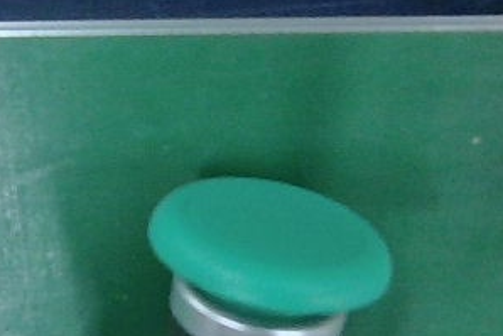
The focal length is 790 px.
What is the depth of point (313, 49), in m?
0.133
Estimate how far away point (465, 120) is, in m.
0.136
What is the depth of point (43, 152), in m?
0.140
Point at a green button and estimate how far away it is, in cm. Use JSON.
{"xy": [264, 245], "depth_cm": 13.1}
